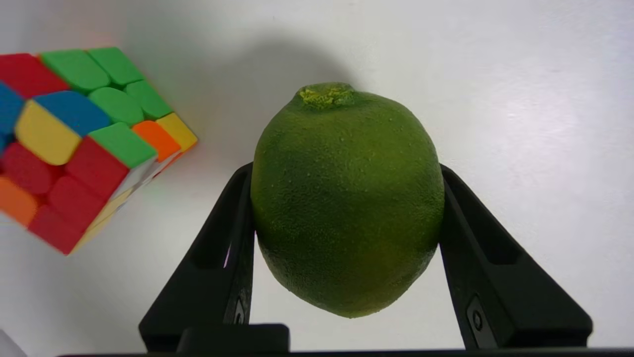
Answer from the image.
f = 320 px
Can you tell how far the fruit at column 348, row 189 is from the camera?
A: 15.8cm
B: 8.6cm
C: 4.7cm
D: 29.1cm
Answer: B
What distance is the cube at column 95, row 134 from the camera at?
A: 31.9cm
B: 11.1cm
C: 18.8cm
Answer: B
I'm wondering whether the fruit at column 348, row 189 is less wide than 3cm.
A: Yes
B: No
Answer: B
